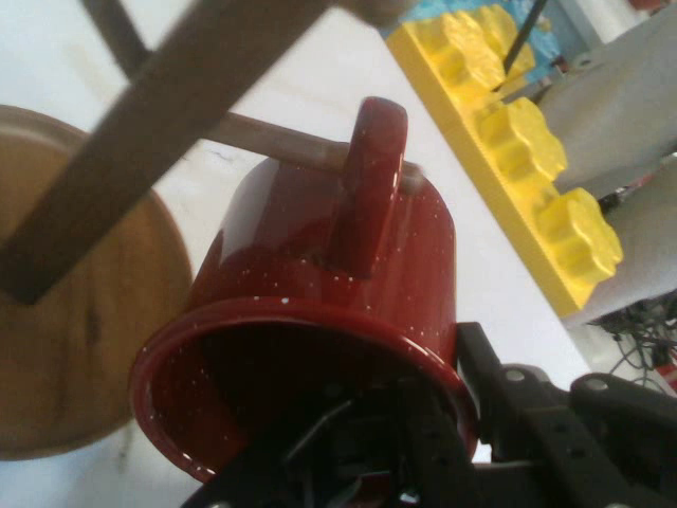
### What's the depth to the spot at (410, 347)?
13.9 cm.

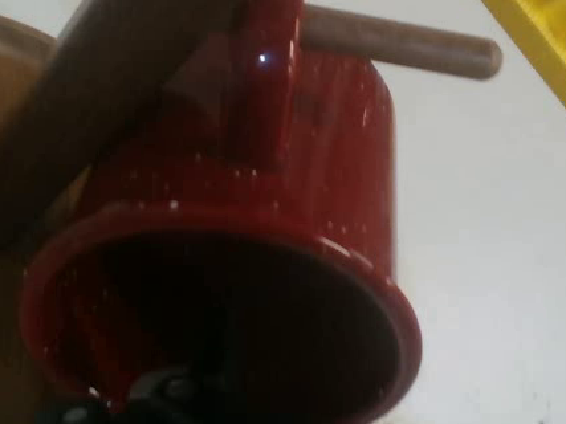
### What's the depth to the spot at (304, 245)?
17.4 cm.

